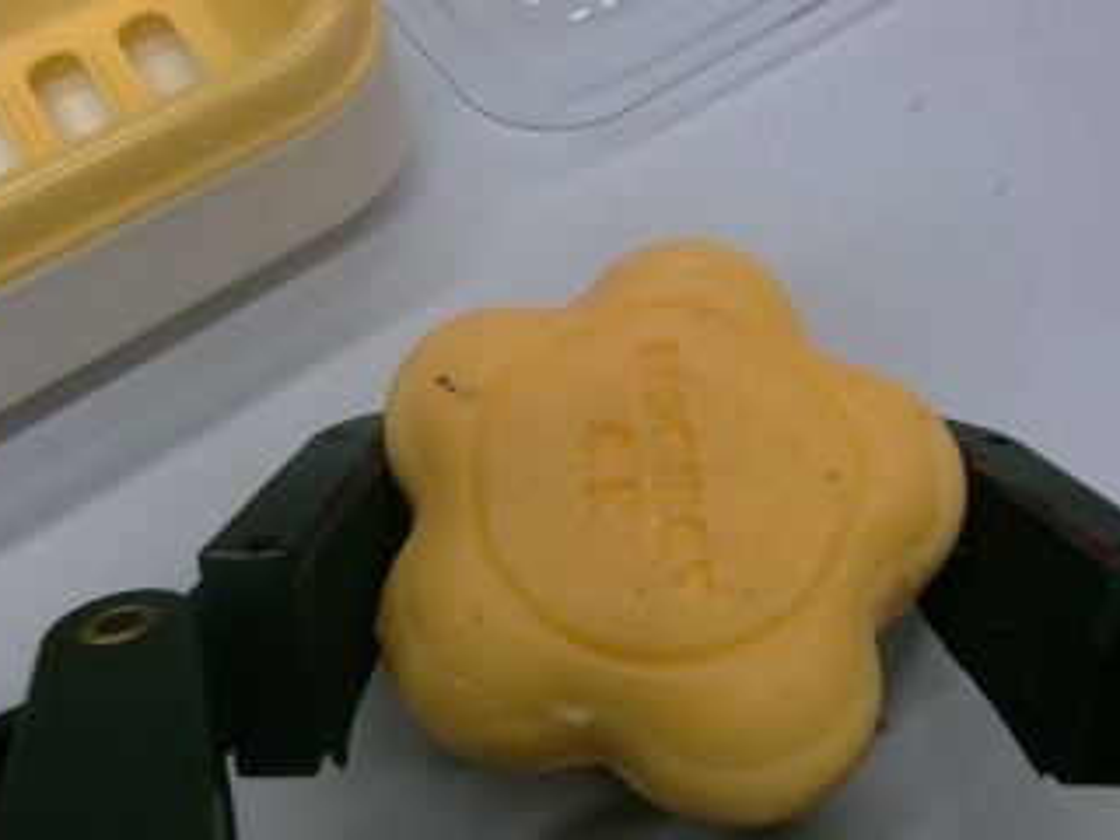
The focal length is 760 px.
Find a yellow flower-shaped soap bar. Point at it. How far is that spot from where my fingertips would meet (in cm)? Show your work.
Where the fingertips would meet: pixel (646, 471), depth ≈ 11.4 cm
Yellow flower-shaped soap bar: pixel (680, 484), depth ≈ 6.5 cm
Forward = object depth − fingertip depth = 6.5 − 11.4 = -4.9 cm
Right of the fingertips ≈ -0.1 cm
Down from the fingertips ≈ -0.2 cm
Total distance = √(forward² + right² + down²) = √((-4.9)² + (-0.1)² + (-0.2)²) = 4.9 cm
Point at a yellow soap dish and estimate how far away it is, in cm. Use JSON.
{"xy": [180, 96], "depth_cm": 9.6}
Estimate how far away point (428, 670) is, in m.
0.062
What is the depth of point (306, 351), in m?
0.122
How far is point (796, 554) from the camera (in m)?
0.063
